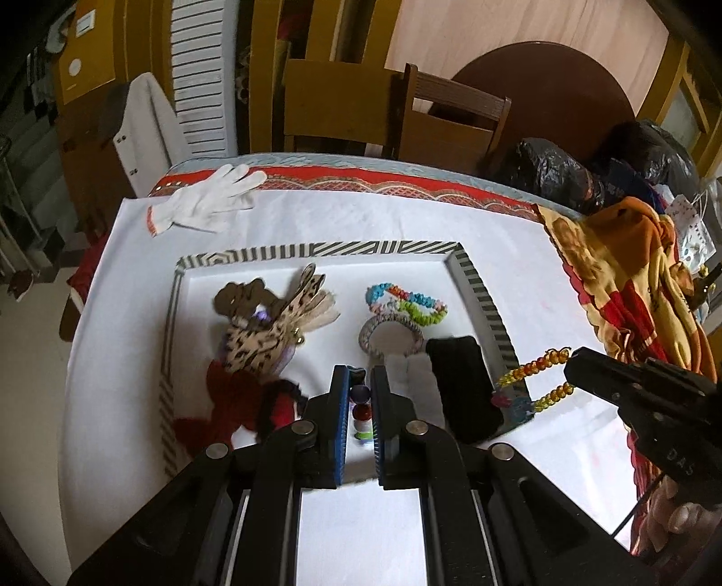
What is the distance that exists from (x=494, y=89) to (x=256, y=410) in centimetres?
118.7

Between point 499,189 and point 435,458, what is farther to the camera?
point 499,189

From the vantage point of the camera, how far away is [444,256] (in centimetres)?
34.4

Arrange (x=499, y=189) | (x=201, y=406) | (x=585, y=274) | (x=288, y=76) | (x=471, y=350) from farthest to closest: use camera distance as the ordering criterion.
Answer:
(x=288, y=76) > (x=499, y=189) > (x=585, y=274) > (x=471, y=350) > (x=201, y=406)

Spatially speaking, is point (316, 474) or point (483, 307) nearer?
point (316, 474)

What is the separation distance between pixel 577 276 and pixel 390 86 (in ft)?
2.396

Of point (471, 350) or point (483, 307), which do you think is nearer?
point (471, 350)

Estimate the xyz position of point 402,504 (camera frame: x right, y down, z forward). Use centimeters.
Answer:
(3.5, 17.5, 19.2)

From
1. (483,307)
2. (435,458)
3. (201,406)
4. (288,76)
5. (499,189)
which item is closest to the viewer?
(435,458)

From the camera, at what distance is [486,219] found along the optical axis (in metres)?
0.440

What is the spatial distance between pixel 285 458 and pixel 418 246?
29.0cm

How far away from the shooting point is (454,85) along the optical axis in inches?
24.05

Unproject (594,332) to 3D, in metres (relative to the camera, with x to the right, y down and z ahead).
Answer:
(0.404, 0.052, 0.353)

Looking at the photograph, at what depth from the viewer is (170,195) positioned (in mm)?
336

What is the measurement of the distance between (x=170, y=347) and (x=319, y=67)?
32.63 inches

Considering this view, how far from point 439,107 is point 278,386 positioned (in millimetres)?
1100

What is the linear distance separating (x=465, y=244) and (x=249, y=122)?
2.741ft

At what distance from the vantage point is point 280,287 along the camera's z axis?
286 millimetres

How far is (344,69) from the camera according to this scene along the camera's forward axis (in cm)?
60.3

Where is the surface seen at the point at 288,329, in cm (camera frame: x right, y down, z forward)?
(-6.5, 2.4, 24.1)

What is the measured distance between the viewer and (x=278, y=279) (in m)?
0.290

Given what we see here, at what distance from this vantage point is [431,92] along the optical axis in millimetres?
632

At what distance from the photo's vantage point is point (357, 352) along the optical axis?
26.4cm
